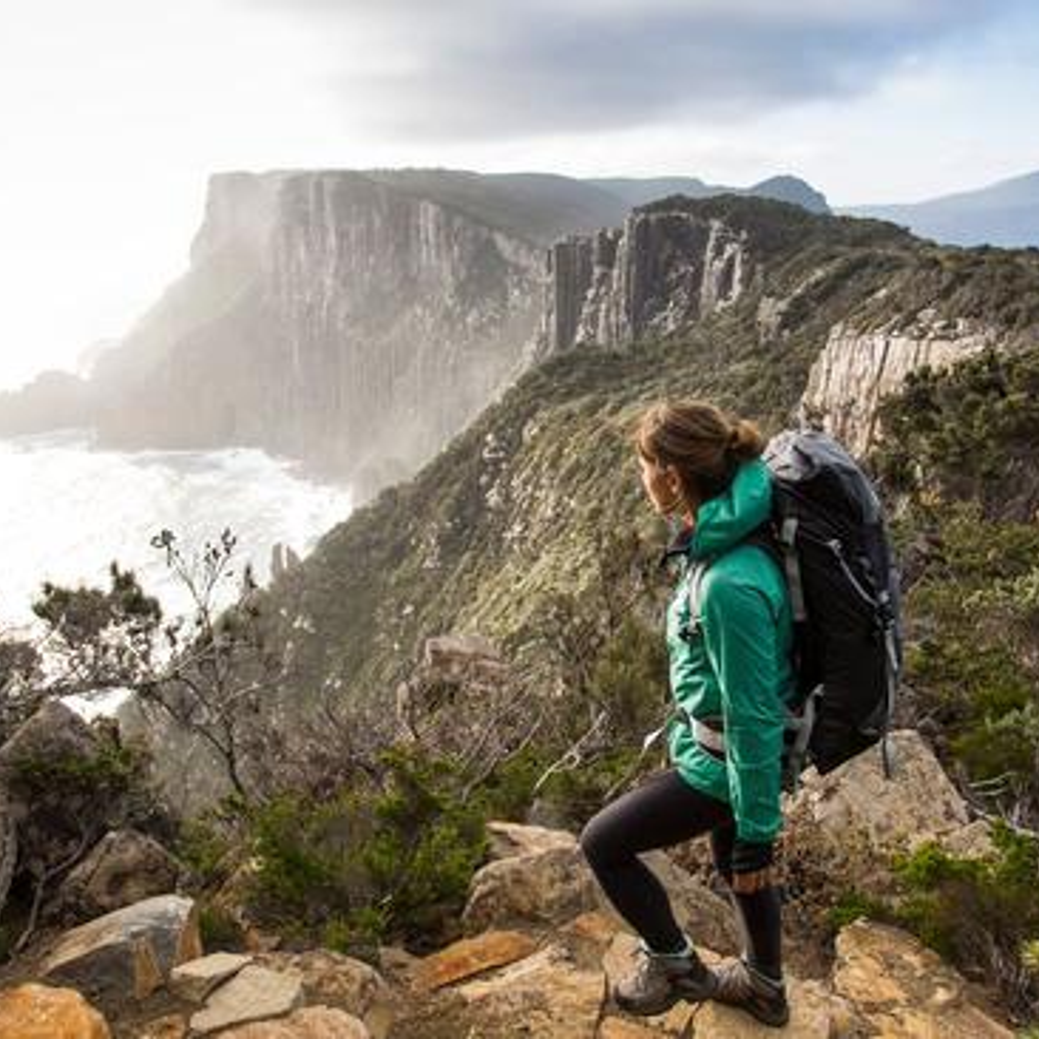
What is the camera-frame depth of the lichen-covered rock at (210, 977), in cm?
397.6
